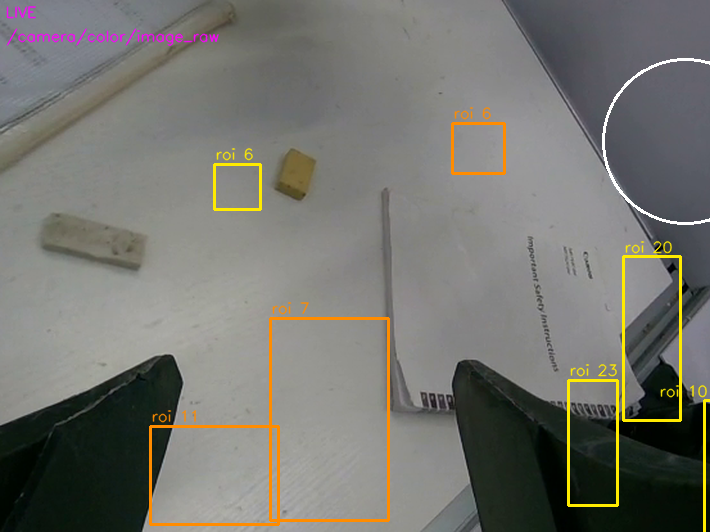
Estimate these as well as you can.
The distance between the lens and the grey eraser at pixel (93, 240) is 0.29 m.
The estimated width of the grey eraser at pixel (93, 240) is 0.02 m.
